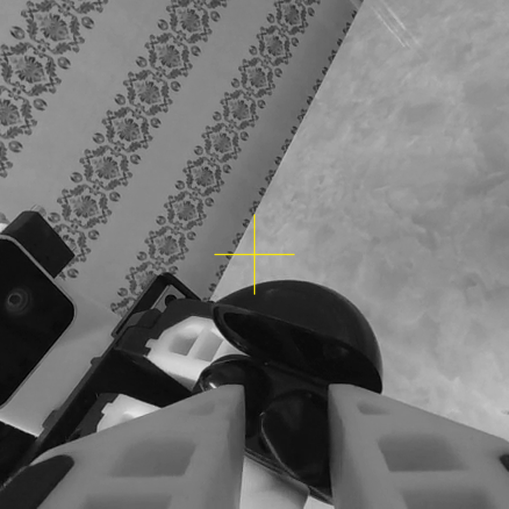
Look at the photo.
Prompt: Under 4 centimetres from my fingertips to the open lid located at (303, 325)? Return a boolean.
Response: true

